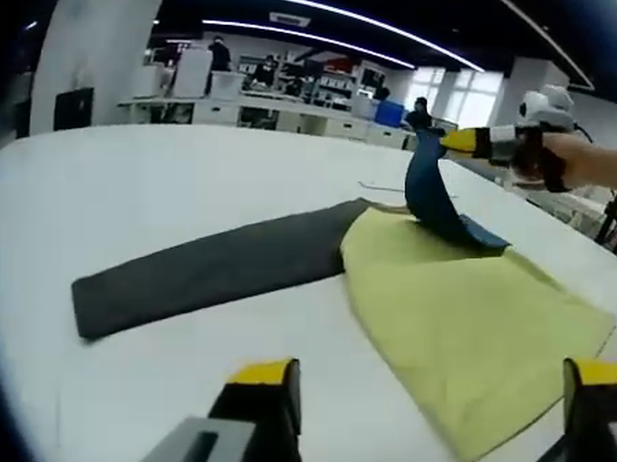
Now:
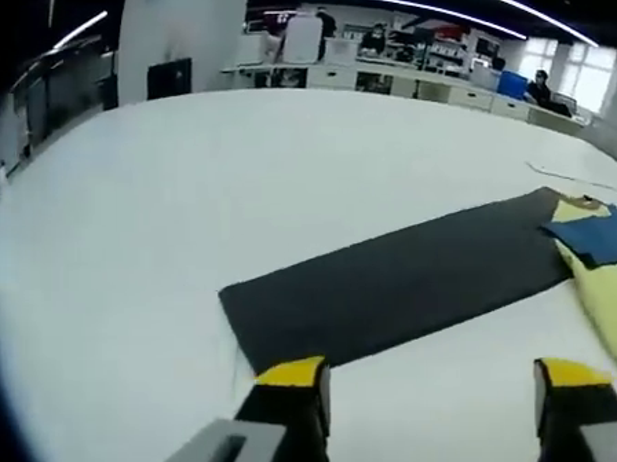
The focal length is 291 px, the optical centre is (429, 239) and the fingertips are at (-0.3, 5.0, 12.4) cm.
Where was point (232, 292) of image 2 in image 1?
[81, 283]
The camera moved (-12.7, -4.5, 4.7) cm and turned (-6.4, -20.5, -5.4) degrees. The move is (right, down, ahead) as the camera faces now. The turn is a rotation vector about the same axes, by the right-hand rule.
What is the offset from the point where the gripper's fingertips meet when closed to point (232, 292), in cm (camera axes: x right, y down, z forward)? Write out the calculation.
Match in image 1: (81, 283)
Lens distortion: noticeable, but triangulation still works here
With the camera's turn undone = (81, 283) rotated by (6.4, 20.5, 5.4) degrees = (264, 223)
Parallax in y = 223 - 292 = -69 px
Pixels from centre = 223 - 239 = -16 px
Depth = (focal length * move down - pixels from centre * move ahead) / parallax = (291 * (-4.5) - (-16) * 4.7) / (-69) = (-1309.5 - (-75.2)) / (-69) = -1234.3 / (-69) = 17.9 cm
Right of the camera ≈ -14.8 cm
Down from the camera ≈ 3.9 cm
Offset = (right, down, depth) - fingertips = (-14.8, 3.9, 17.9) - (-0.3, 5.0, 12.4) = (-14.5, -1.1, 5.5) cm
Would the fingertips close on that exact spot? no
